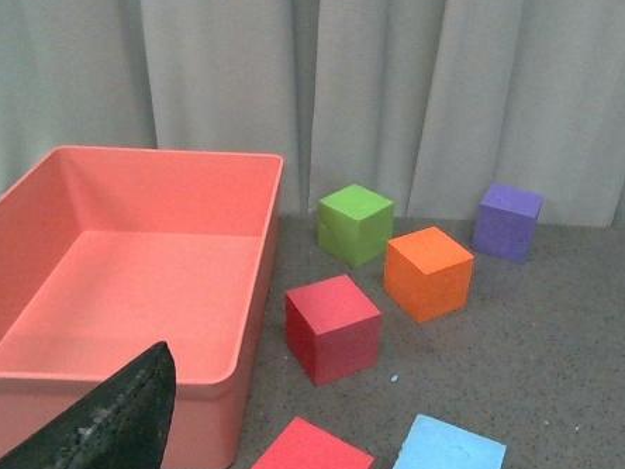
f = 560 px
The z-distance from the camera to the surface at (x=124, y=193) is 64.4 centimeters.
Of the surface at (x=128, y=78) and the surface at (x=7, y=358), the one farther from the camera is the surface at (x=128, y=78).
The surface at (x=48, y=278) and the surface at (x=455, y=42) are 48.5 centimeters apart.
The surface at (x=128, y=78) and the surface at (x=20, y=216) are 21.2 centimeters apart.
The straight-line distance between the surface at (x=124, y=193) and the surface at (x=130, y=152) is 5.1 centimeters.
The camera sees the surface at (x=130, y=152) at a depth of 62.0 centimeters.
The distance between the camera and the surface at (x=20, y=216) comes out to 54.4 centimeters.
